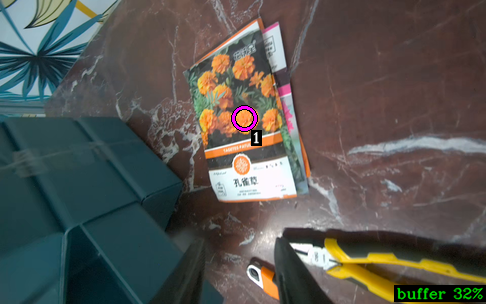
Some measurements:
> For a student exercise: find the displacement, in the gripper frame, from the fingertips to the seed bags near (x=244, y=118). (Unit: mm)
It needs 5 mm to the right, 28 mm up and 134 mm forward.
